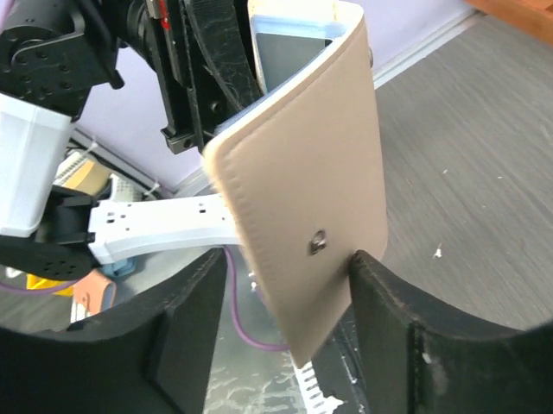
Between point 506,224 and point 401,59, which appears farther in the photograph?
point 401,59

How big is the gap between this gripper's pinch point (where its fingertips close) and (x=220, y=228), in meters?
0.301

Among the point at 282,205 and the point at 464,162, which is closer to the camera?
the point at 282,205

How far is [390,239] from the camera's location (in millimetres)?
510

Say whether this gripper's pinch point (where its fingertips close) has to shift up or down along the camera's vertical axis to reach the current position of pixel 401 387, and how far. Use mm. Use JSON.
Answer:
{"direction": "down", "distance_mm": 19}

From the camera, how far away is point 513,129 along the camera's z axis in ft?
1.595

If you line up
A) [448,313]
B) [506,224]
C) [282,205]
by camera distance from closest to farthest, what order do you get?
[448,313]
[282,205]
[506,224]

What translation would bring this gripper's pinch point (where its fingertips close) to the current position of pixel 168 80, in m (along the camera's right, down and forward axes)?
(-0.061, -0.088, 0.054)

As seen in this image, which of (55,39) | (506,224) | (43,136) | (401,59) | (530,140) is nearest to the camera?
(55,39)

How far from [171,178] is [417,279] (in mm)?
550

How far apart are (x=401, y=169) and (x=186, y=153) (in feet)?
1.425

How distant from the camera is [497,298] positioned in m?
0.408

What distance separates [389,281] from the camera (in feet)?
0.340

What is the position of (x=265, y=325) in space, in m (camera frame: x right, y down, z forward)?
(-0.015, 0.176, 0.552)

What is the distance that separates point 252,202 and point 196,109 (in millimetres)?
125

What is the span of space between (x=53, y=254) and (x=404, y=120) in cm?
51.1

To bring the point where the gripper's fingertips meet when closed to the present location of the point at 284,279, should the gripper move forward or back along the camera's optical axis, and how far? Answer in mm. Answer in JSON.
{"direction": "back", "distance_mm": 29}

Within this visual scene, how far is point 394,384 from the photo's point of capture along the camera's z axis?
0.275 ft

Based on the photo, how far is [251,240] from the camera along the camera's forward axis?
0.102m

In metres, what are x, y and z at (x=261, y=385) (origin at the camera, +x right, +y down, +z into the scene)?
(-0.020, 0.245, 0.509)

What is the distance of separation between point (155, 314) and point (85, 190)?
2.827ft

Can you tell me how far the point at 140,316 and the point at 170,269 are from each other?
2.179 feet

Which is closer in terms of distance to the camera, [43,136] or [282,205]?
[282,205]

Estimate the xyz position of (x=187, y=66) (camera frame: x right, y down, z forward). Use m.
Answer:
(-0.045, -0.070, 0.190)

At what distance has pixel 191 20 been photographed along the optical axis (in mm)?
168

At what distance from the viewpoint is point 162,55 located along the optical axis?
0.193m

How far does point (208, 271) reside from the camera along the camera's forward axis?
0.397 feet
